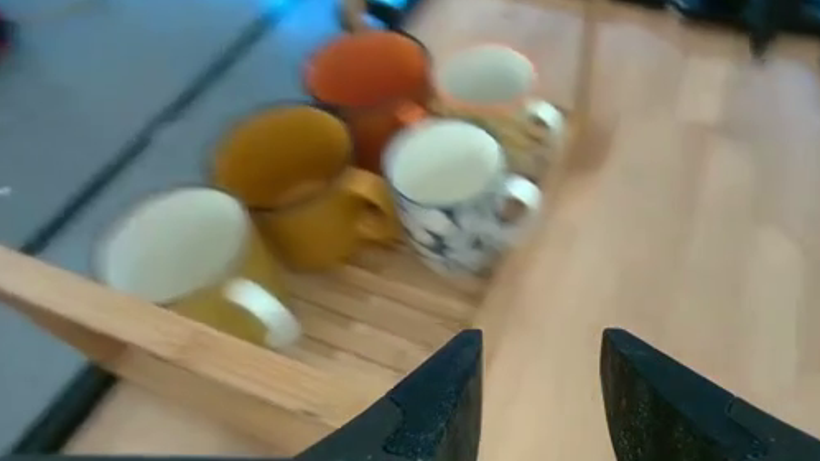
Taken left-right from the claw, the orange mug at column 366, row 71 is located 5 in left.
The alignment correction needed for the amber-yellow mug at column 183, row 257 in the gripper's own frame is 8 in left and 2 in down.
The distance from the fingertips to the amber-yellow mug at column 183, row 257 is 12 in.
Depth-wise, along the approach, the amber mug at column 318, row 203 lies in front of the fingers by 11 in.
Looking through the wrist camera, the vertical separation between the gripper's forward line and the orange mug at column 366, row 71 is 2 in up.
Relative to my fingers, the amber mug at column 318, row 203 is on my left.
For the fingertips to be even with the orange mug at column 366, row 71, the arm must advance 17 in.
